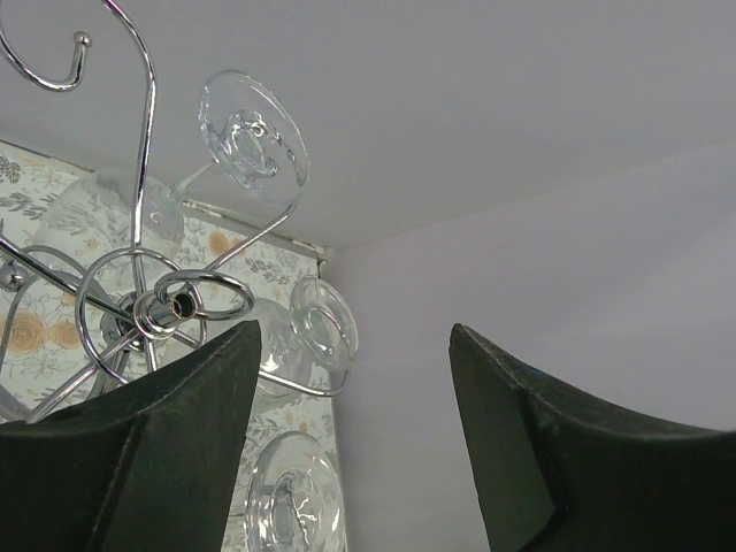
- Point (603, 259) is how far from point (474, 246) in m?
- A straight line from point (474, 246) to point (603, 259) would be 0.207 m long.
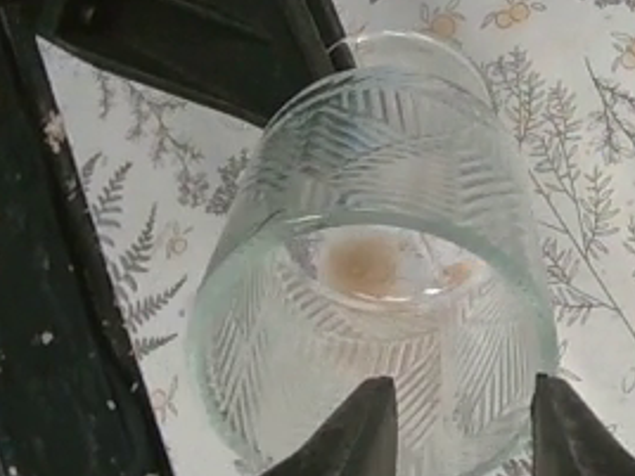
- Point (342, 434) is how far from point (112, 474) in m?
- A straight line from point (112, 474) to point (342, 434) would be 0.345 m long.
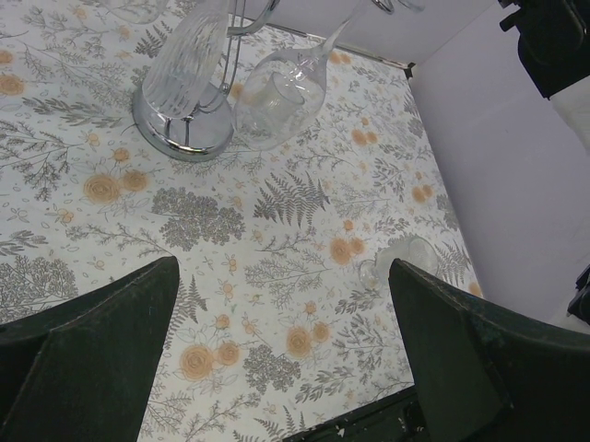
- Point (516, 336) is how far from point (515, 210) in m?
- A straight line from point (515, 210) to point (516, 336) would be 0.819 m long.
